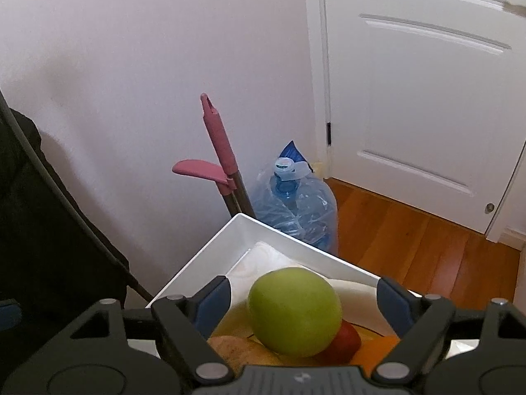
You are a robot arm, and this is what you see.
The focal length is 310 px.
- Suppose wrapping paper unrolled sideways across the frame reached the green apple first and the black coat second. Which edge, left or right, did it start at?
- Right
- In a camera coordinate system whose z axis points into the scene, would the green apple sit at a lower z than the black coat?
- Yes
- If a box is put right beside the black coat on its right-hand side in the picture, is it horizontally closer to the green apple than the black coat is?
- Yes
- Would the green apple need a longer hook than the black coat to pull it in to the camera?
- No
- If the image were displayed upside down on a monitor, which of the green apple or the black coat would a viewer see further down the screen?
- The black coat
